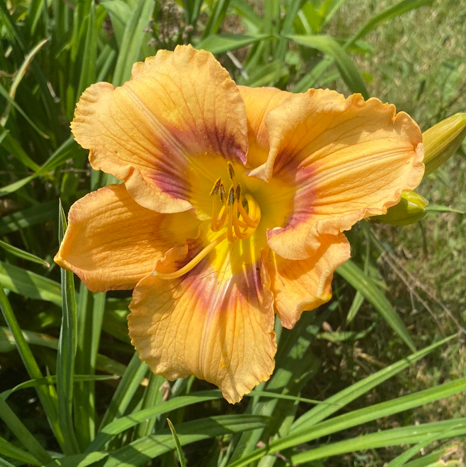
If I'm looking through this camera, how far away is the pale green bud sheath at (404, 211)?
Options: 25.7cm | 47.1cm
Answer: 25.7cm
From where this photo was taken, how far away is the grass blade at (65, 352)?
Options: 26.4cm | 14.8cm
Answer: 26.4cm
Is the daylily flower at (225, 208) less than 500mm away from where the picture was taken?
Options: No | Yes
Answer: Yes
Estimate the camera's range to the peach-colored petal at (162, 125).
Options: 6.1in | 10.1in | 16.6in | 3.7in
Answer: 10.1in
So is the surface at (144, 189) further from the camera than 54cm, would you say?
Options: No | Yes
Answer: No
